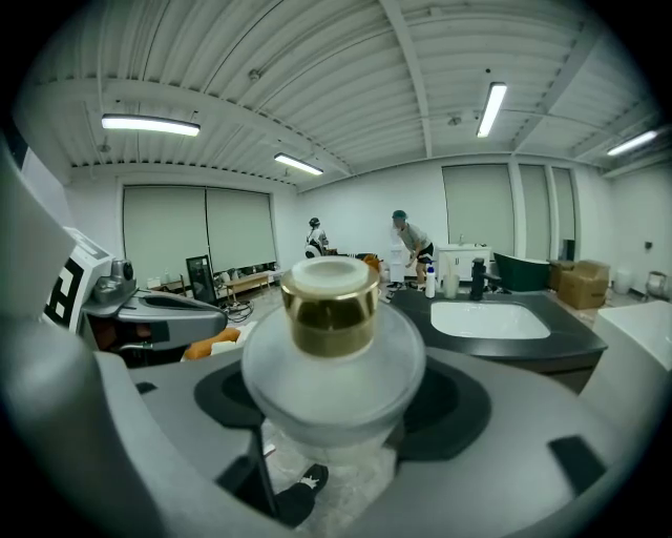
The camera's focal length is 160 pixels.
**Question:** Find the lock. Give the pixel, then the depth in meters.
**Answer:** not visible

**Question:** Say how far point <341, 240> is from the gold cap located at <334, 308>. I need it in meters.
**Answer:** 3.87

